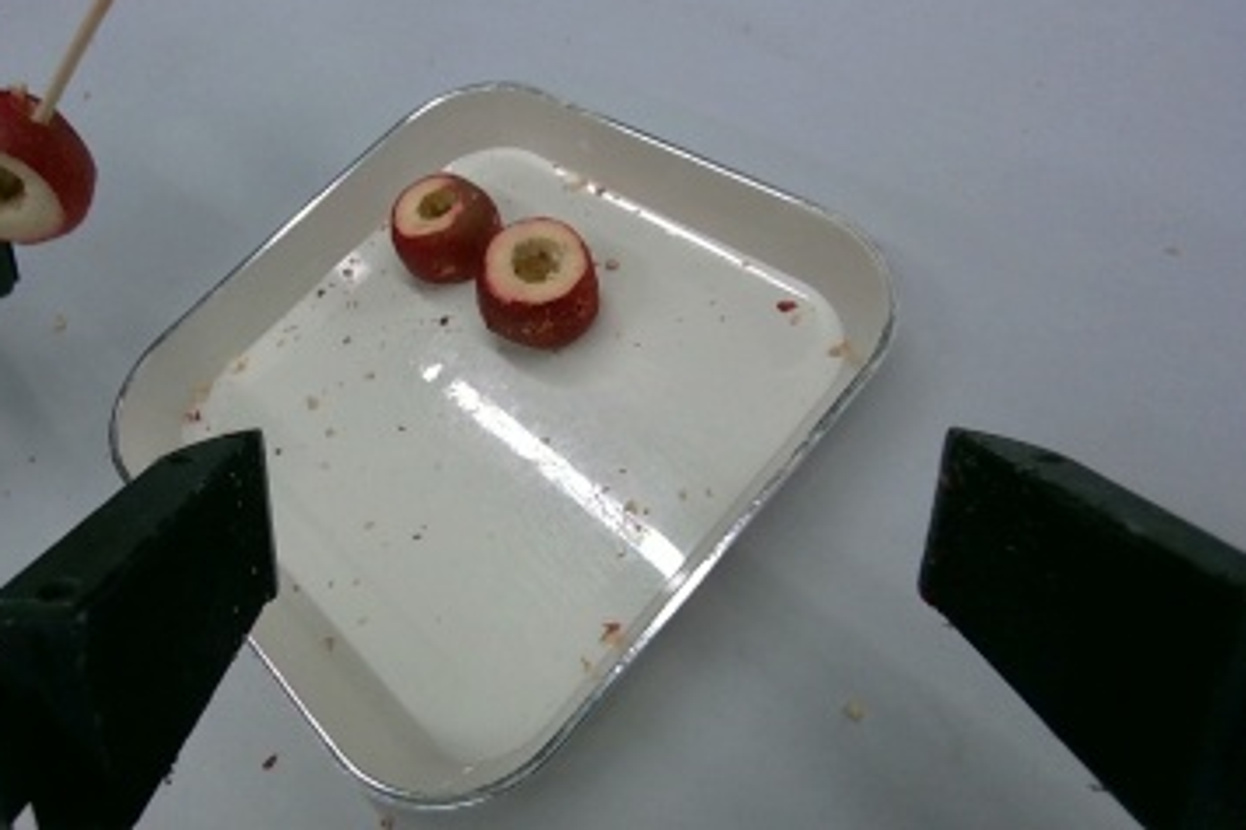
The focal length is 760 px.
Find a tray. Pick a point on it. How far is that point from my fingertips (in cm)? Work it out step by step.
Where the fingertips would meet: at (587, 453), depth ≈ 11.2 cm
Tray: at (855, 288), depth ≈ 16.5 cm
Forward = object depth - fingertip depth = 16.5 - 11.2 = 5.3 cm
Right of the fingertips ≈ 6.3 cm
Down from the fingertips ≈ -3.3 cm
Straight-line distance = √(forward² + right² + down²) = √(5.3² + 6.3² + (-3.3)²) = 8.9 cm
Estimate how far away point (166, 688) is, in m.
0.069
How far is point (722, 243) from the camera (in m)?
0.190
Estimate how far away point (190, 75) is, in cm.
31.1
